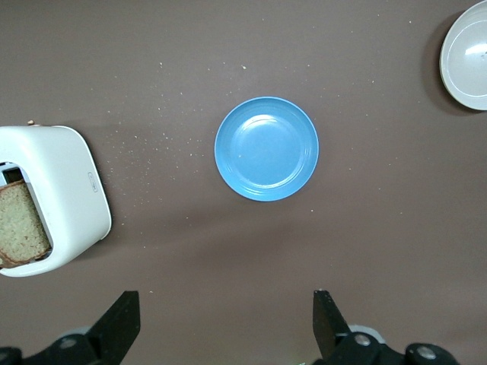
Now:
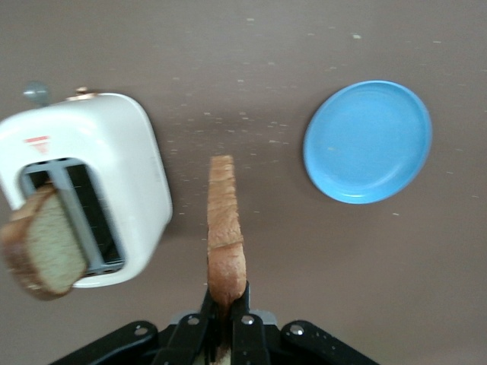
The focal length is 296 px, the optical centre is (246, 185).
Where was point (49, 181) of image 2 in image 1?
out of view
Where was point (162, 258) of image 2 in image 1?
[110, 267]
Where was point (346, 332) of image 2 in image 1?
[294, 336]
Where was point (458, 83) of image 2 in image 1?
[334, 94]
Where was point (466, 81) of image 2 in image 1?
[341, 93]
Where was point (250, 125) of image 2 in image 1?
[171, 142]
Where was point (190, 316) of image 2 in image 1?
on the gripper
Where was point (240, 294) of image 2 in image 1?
on the gripper
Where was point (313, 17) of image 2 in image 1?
[207, 57]
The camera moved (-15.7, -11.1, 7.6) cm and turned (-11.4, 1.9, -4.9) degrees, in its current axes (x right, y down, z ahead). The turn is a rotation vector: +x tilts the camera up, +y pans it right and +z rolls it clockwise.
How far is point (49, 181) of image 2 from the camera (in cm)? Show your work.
Same point in image 1: out of view, so can't triangulate
Estimated depth ≈ 33.1 cm
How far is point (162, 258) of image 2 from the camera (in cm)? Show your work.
Same point in image 1: (110, 267)
Lens distortion: small
Without the rotation = (110, 267) rotated by (11.4, -1.9, 4.9) degrees = (98, 195)
Disparity in x = 98 - 162 = -64 px
Pixels from centre = 98 - 246 = -148 px
Depth = (focal length * move right - pixels from centre * move ahead) / disparity = (296 * (-15.7) - (-148) * 7.6) / (-64) = (-4647.2 - (-1124.8)) / (-64) = -3522.4 / (-64) = 55.0 cm
